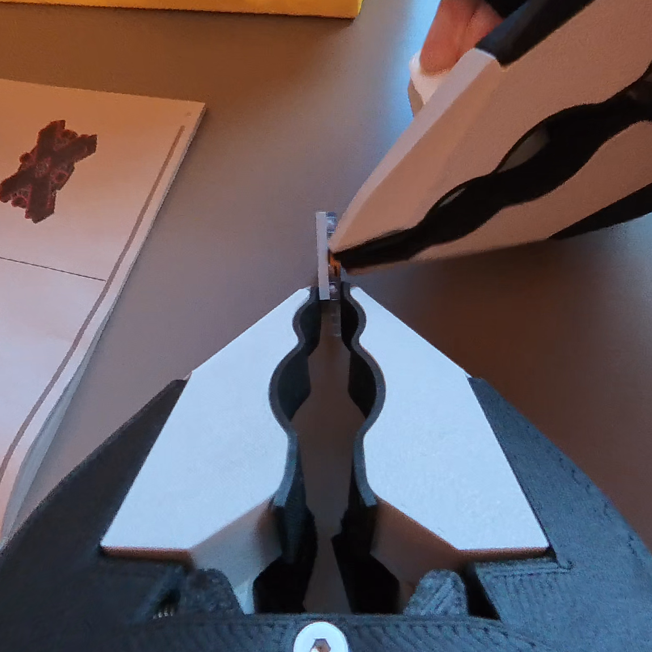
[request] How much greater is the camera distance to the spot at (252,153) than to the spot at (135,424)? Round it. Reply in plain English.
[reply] Something like 5 inches.
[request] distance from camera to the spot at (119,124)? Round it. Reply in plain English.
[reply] 9 inches or so.
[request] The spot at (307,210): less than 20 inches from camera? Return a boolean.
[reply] true
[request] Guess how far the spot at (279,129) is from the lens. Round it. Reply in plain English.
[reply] Maybe 8 inches.
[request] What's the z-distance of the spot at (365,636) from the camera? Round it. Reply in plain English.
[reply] 2 inches.
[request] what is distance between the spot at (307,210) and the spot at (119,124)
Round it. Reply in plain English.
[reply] I get 4 inches.
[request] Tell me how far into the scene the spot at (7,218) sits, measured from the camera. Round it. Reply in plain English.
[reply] Roughly 8 inches from the viewpoint.
